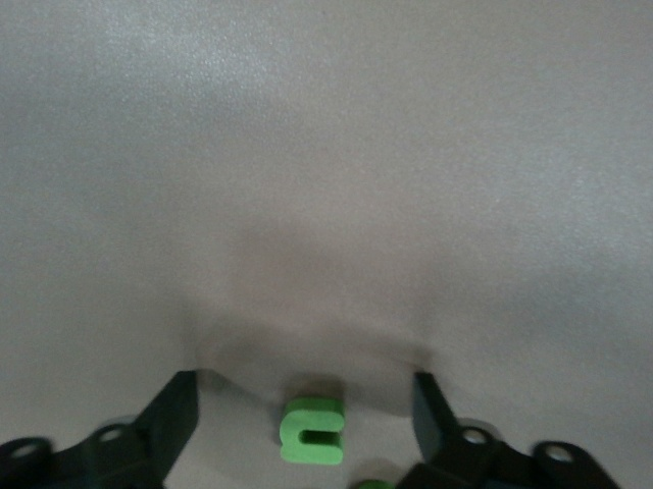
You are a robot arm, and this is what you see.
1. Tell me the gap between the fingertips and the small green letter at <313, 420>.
2.0 cm.
